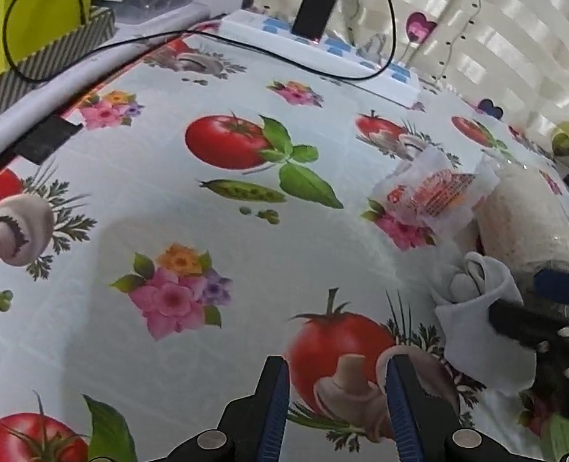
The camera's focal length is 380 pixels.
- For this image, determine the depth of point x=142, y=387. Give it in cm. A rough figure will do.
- Approximately 15cm.
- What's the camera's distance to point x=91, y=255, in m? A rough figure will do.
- Approximately 0.19m.
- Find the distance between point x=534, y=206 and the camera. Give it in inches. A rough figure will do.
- Approximately 9in.
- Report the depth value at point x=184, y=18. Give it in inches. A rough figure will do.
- Approximately 19in.
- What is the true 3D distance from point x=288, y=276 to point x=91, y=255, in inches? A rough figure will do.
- Approximately 4in.
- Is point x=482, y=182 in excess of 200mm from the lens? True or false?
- True.
